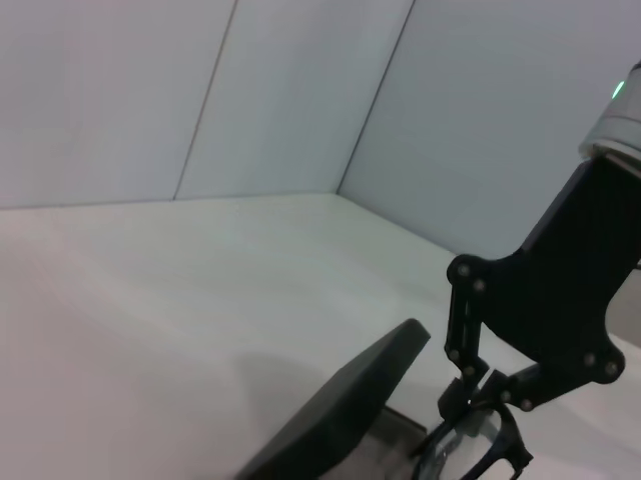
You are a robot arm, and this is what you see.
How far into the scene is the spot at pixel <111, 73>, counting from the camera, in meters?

Roughly 0.490 m.

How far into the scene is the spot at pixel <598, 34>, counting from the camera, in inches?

Somewhere near 30.7 in.

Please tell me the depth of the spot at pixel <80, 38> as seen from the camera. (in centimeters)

45.1 cm, roughly.

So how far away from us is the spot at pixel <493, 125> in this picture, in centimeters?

About 85.0 cm.

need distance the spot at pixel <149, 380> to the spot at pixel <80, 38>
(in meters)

Roughly 0.262 m.

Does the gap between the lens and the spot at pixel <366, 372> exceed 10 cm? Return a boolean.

true

